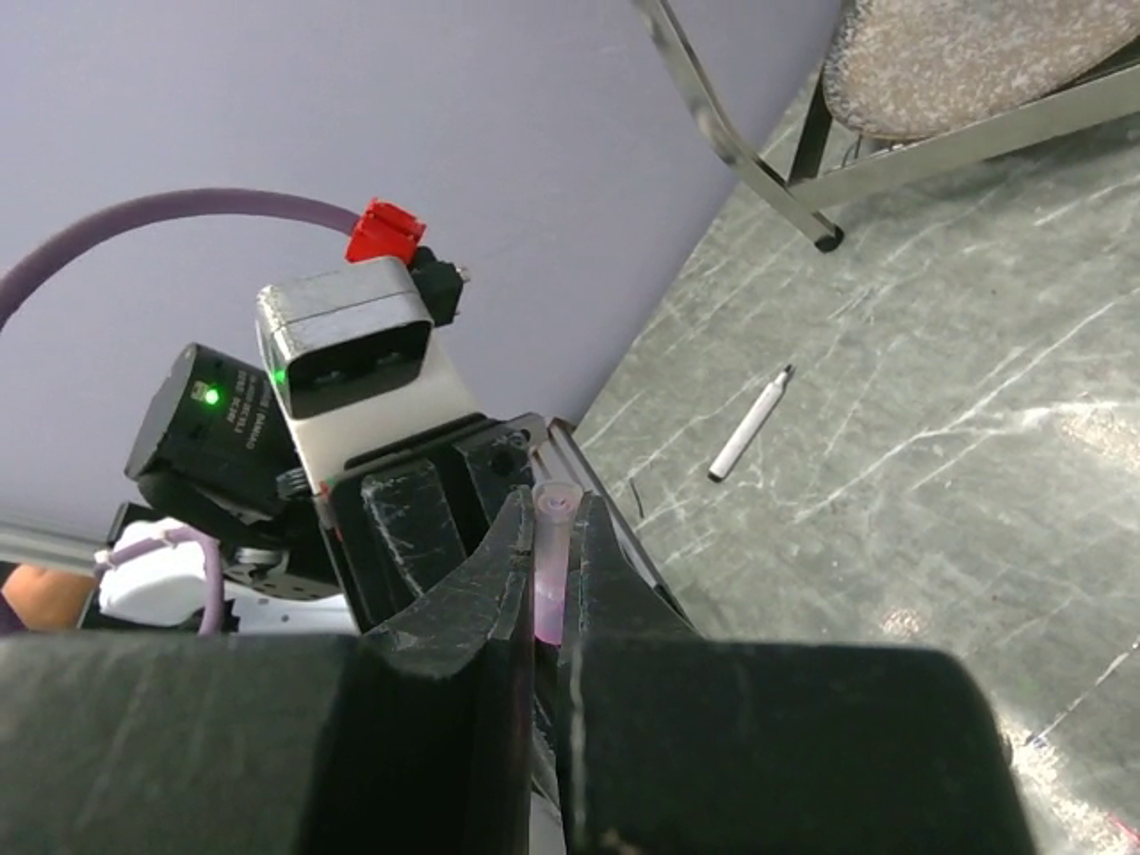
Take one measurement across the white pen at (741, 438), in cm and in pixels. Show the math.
True size ≈ 11.2 cm
Edge pixels: (712, 480), (791, 366)
Size in the image = √((791 - 712)² + (480 - 366)²) = 139 px
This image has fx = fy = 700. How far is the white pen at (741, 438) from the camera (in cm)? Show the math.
Distance = focal length × true size / size in the image = 700 × 11.2 / 139 = 56.4 cm
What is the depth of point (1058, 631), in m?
0.353
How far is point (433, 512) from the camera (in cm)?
20.5
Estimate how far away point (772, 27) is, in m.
0.667
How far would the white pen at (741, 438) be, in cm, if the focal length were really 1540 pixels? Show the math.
Distance = focal length × true size / size in the image = 1540 × 11.2 / 139 = 124.1 cm
